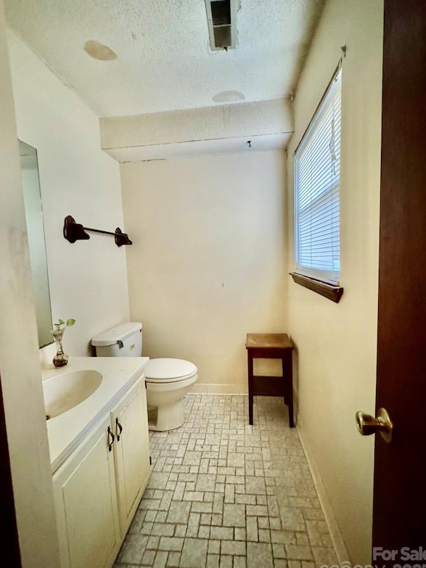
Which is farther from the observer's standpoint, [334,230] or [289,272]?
[289,272]

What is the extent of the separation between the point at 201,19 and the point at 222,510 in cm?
253

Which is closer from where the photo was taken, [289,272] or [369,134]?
[369,134]

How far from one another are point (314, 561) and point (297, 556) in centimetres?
7

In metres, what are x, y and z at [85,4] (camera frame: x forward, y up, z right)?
(1.03, 1.28, -0.58)

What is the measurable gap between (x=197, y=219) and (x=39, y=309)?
1.43 metres

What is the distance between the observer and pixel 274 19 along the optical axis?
3.64 feet

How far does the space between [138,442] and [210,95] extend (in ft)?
7.53

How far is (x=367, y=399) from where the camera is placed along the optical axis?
76 centimetres

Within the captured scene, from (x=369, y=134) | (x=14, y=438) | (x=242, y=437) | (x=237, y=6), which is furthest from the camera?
(x=242, y=437)

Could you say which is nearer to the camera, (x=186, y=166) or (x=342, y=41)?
(x=342, y=41)

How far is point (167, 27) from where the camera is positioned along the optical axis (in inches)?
45.0

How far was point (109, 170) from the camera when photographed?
2.00 meters

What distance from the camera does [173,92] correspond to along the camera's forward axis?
5.30 ft

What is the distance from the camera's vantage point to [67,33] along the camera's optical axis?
45.4 inches

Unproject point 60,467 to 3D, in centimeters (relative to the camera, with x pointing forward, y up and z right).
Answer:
(70, -55, -46)

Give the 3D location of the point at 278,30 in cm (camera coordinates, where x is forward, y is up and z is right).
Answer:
(117, 133, 34)

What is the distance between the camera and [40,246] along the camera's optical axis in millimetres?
1272

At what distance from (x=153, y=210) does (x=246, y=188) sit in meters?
0.91

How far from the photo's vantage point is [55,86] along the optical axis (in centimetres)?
140

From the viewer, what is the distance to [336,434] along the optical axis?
1049mm

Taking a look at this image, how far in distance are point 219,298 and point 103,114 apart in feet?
6.02

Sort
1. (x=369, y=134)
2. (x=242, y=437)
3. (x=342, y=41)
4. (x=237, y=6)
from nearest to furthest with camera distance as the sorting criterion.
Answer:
(x=369, y=134)
(x=342, y=41)
(x=237, y=6)
(x=242, y=437)
